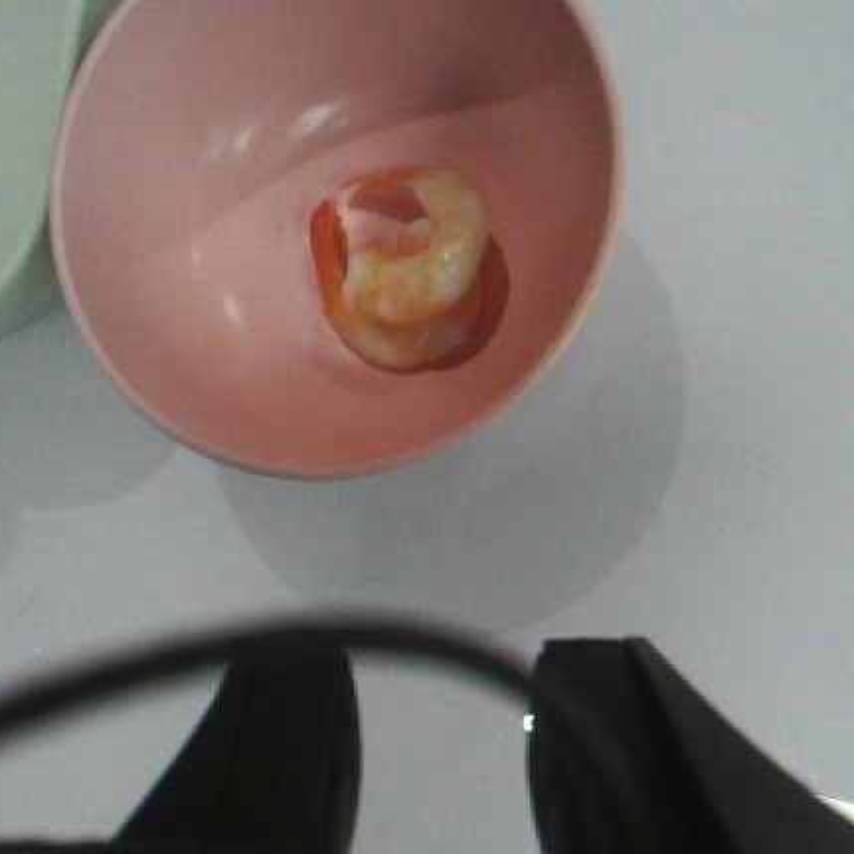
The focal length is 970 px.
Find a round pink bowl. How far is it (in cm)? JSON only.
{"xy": [220, 117], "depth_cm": 26.3}
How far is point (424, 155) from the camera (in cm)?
27.0
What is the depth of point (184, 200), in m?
0.265
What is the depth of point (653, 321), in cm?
26.7
